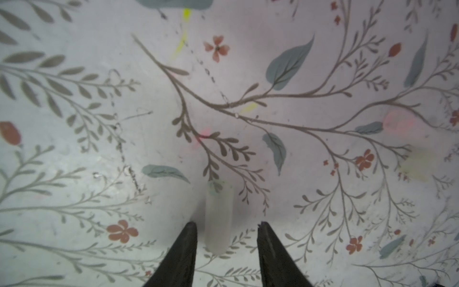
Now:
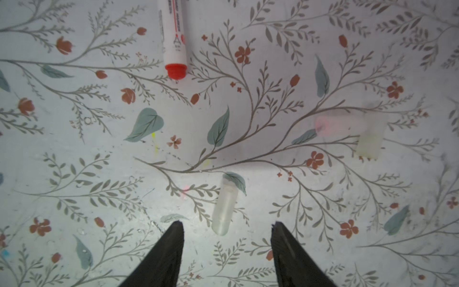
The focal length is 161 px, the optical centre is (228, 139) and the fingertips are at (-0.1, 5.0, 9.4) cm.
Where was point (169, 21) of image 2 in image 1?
out of view
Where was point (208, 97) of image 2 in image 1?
[296, 3]
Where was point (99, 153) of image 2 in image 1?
out of view
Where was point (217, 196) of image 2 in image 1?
[245, 163]
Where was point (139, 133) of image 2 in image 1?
out of view
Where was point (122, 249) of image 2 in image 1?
[48, 198]
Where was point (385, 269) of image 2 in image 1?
out of view
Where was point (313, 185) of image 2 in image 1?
[349, 188]
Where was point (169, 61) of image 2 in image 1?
out of view
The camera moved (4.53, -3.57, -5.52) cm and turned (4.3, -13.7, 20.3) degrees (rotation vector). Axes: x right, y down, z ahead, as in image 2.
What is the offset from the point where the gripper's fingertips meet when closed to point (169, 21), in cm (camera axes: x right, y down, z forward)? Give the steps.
Match in image 1: out of view, so can't triangulate
Depth ~ 10.9 cm
Right of the camera ~ -4.0 cm
Down from the camera ~ -7.5 cm
From the fingertips = (right, down, depth) - fingertips = (-4.0, -7.5, 10.9) - (-0.1, 5.0, 9.4) = (-3.9, -12.5, 1.5) cm
Would the fingertips close on that exact spot? no
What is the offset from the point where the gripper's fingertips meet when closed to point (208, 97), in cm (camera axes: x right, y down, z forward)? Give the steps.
Match in image 1: (296, 3)
Lens distortion: small
Without the rotation = (296, 3) rotated by (-4.3, 13.7, -20.3) degrees = (285, -11)
Disparity in y = -11 - 97 = -108 px
Pixels from centre = -11 - 139 = -150 px
Depth = (focal length * move down - pixels from centre * move ahead) / disparity = (161 * (-3.57) - (-150) * (-5.52)) / (-108) = (-574.77 - 828) / (-108) = -1402.77 / (-108) = 13.0 cm
Right of the camera ~ -1.6 cm
Down from the camera ~ -3.2 cm
From the fingertips = (right, down, depth) - fingertips = (-1.6, -3.2, 13.0) - (-0.1, 5.0, 9.4) = (-1.5, -8.2, 3.6) cm
Would the fingertips close on that exact spot? no
